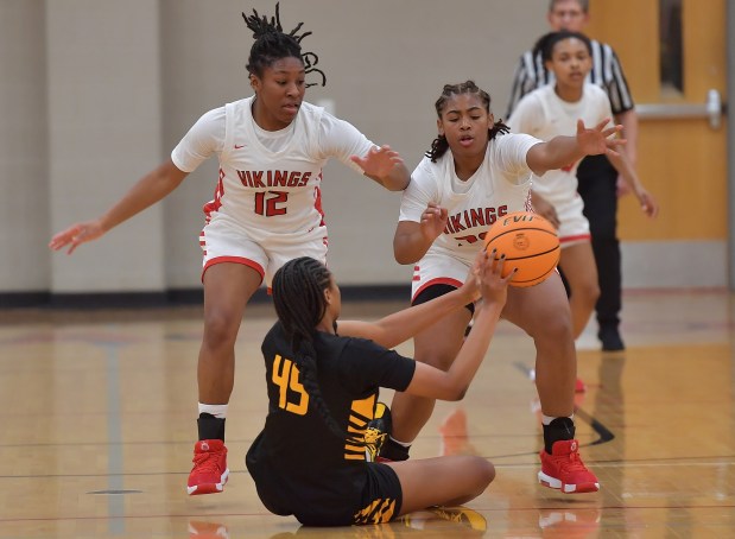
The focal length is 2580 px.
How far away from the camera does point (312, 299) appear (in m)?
8.63

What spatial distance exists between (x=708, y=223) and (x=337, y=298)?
55.9 ft

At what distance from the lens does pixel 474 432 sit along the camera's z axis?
1297 centimetres

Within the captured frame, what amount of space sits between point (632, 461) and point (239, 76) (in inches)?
538

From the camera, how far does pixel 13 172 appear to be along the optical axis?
24359 mm

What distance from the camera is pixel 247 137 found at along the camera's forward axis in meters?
10.7

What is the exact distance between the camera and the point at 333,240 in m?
24.9

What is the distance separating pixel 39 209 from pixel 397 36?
149 inches

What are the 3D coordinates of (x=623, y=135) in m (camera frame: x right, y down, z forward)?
(1.74, -0.90, 17.50)

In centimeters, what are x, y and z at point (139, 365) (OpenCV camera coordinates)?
(-157, 66, 1777)

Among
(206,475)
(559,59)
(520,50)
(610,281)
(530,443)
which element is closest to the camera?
(206,475)

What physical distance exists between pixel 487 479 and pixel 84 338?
449 inches

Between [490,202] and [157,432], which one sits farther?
[157,432]

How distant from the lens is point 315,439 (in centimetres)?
874

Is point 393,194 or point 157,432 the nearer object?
point 157,432

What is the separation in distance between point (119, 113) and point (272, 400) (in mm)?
15371

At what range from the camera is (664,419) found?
13234mm

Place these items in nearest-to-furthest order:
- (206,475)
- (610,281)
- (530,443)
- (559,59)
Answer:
(206,475) < (530,443) < (559,59) < (610,281)

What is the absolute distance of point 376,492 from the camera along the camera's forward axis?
8.97 m

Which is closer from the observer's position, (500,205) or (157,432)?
(500,205)

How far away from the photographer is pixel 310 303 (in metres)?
8.63

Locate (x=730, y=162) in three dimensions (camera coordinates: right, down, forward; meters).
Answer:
(3.54, -1.05, 25.20)

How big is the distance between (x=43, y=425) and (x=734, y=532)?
18.1 ft
